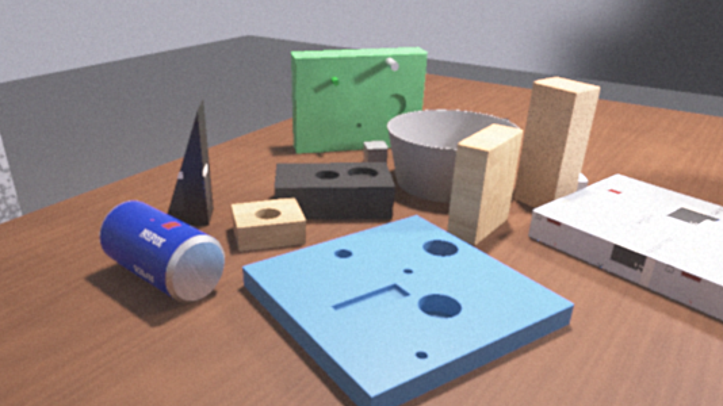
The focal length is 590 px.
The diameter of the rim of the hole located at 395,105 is 0.036 meters.
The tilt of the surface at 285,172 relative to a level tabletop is 0°.
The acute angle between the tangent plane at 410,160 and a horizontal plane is 77°.
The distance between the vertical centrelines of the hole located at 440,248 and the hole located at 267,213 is 0.192 meters.
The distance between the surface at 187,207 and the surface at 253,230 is 0.100 meters.
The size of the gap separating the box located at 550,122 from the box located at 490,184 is 0.053 meters.
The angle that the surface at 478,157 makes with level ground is 90°.
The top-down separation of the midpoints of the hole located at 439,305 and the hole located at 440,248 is 0.105 meters.
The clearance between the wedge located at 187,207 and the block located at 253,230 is 0.029 meters.
